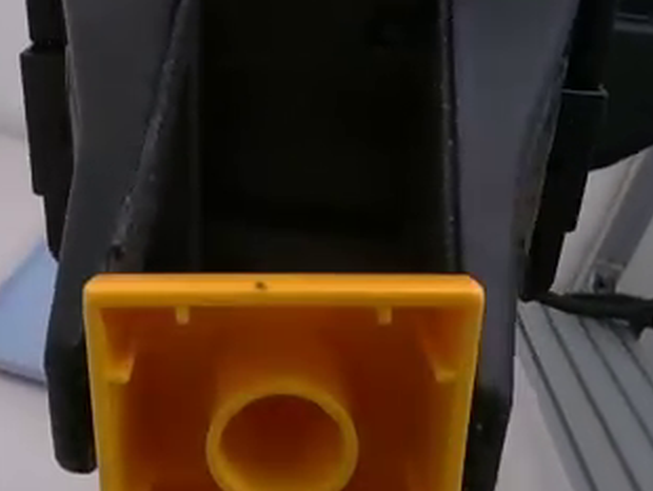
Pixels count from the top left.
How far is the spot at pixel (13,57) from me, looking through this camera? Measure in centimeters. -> 87.5 cm
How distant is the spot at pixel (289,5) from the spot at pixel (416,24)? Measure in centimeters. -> 2.1 cm
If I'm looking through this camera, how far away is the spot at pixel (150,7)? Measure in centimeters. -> 11.2 cm
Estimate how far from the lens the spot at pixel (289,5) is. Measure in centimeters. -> 13.3 cm
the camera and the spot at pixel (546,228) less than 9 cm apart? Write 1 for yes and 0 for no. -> 0
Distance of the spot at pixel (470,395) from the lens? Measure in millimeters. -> 75 mm
